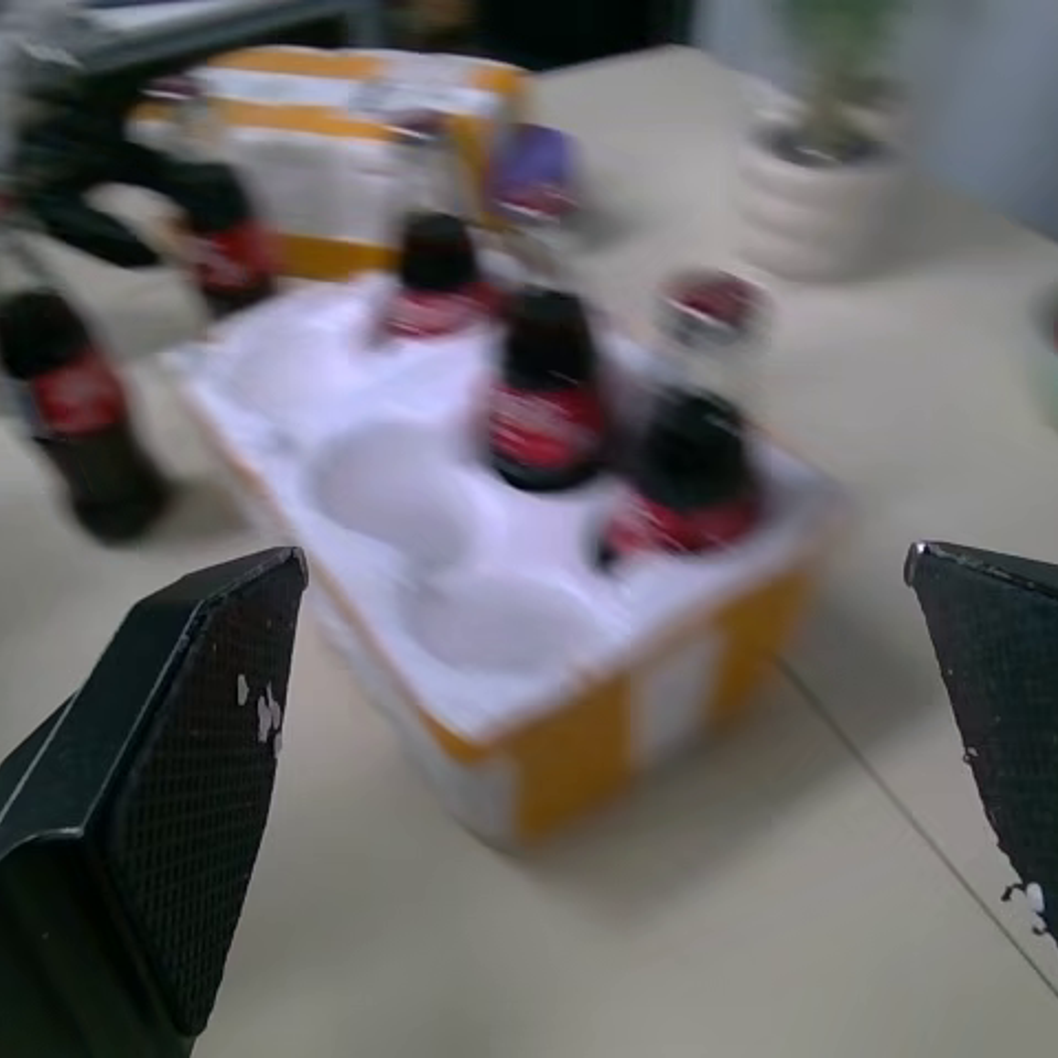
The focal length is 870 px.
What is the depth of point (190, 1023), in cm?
6.7
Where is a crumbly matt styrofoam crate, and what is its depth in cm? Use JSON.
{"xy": [536, 677], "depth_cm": 26.2}
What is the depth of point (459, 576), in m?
0.342
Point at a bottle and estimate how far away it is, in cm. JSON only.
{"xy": [65, 384], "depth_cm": 39.0}
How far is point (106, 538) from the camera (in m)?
0.456
